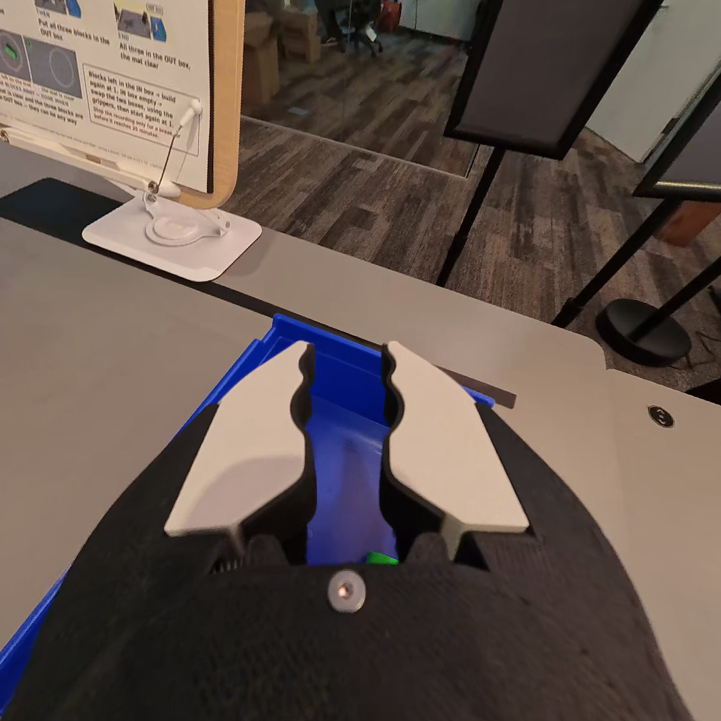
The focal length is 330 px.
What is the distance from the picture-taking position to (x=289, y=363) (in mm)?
113

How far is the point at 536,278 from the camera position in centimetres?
181.5

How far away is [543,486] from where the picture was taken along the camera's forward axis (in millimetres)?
72

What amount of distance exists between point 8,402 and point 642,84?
468.6cm

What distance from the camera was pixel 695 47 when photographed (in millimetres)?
2665

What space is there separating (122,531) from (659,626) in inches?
18.49

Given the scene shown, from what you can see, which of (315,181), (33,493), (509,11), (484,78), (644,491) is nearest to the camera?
(33,493)

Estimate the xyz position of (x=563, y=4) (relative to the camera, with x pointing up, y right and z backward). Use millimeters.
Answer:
(531, 302, -503)

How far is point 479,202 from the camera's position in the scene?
77.1 cm

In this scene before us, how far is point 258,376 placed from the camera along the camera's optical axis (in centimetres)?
10.6

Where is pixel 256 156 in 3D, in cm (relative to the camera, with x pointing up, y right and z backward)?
(141.1, -72.7, -224.9)

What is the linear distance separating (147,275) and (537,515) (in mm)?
529

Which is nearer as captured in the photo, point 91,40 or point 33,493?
point 33,493

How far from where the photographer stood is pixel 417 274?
1.697m

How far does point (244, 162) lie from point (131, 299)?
2.210 meters

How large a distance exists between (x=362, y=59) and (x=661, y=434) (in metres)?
5.410

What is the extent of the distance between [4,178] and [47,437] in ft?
1.735

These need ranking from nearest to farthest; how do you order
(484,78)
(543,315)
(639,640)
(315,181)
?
(639,640)
(484,78)
(543,315)
(315,181)

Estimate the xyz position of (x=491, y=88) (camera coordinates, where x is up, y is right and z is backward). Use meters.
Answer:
(0.481, 0.230, -0.589)

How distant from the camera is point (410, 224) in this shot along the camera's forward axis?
197.9 centimetres

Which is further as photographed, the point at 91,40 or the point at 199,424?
the point at 91,40

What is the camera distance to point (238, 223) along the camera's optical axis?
54.1 centimetres

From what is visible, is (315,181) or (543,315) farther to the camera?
(315,181)
